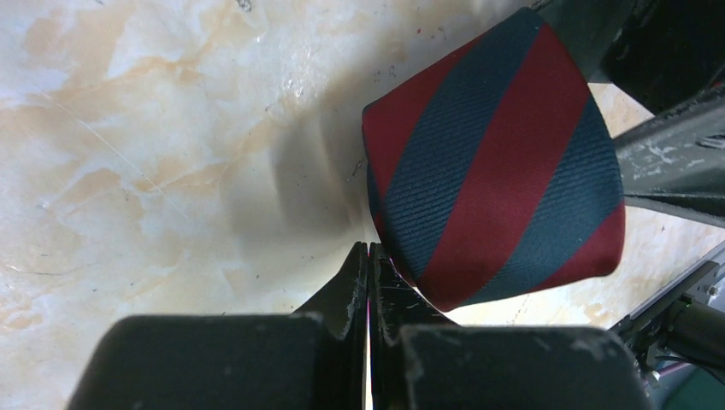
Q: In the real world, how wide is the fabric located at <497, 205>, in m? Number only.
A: 0.069
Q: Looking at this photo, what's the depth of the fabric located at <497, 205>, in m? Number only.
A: 0.101
